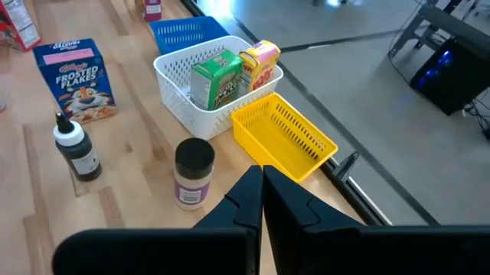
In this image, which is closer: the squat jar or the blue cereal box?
the squat jar
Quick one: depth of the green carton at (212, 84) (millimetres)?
346 mm
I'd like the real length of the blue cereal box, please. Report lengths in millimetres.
125 mm
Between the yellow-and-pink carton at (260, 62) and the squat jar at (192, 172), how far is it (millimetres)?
209 mm
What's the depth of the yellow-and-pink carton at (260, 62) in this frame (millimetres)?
384 mm
